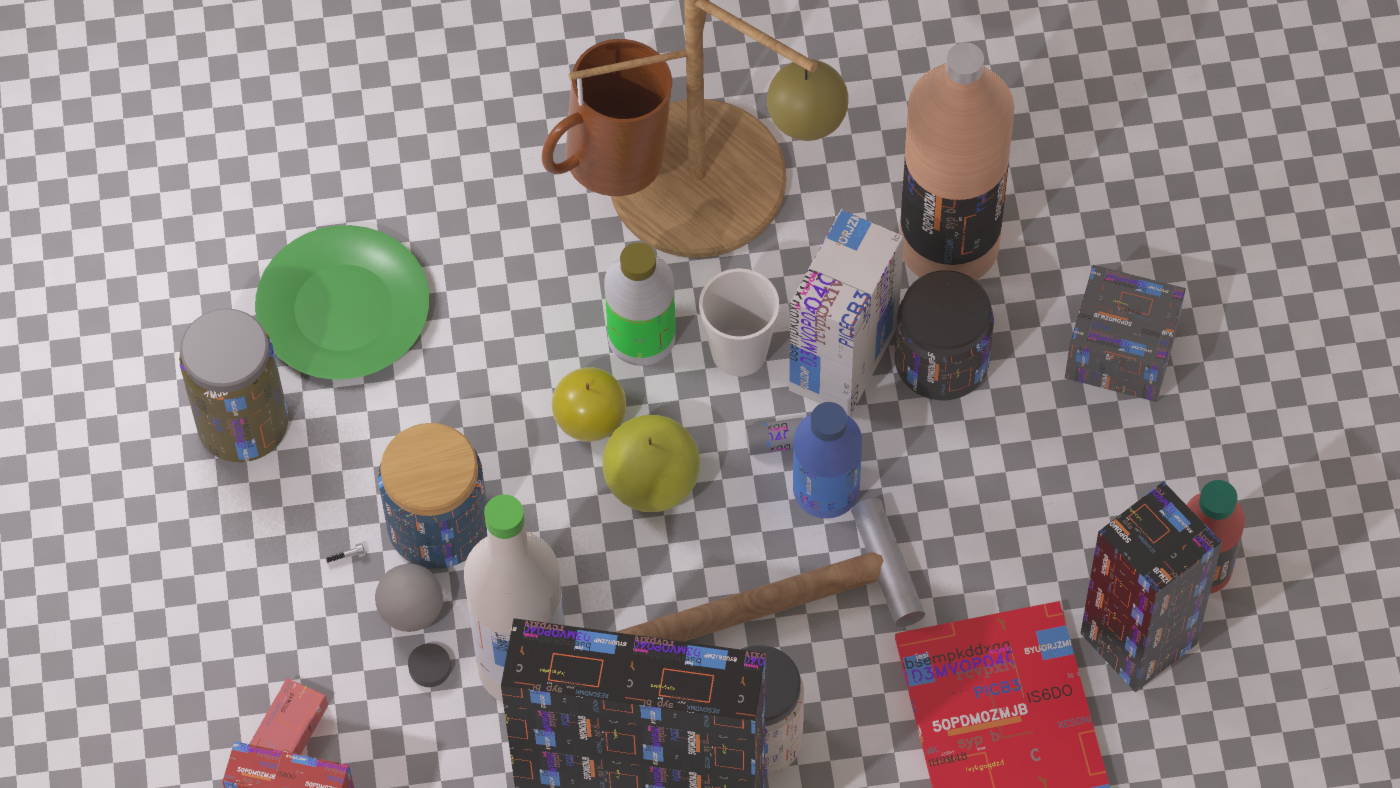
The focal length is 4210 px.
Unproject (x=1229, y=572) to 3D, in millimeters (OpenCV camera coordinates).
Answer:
(442, 149, 3515)

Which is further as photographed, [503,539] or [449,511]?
[449,511]

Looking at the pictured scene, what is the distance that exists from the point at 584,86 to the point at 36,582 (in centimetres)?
62.7

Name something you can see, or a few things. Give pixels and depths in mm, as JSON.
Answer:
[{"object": "bottle", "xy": [508, 586], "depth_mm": 3308}]

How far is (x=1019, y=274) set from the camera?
3672 millimetres

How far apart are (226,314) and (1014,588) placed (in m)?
0.698

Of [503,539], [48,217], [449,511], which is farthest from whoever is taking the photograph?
[48,217]

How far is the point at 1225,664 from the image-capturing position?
138.02 inches

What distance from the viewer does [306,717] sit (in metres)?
3.468

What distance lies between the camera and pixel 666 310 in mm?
3568

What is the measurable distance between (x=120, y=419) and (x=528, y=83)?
1.572ft

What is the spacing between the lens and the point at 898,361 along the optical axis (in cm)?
360.6

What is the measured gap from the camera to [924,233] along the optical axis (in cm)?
359.9

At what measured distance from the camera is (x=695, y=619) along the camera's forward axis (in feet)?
11.488

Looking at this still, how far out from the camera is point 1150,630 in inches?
133.15

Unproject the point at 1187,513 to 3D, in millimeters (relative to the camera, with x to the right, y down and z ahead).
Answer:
(387, 95, 3341)

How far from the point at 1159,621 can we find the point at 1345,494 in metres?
0.281

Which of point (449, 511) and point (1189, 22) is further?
point (1189, 22)
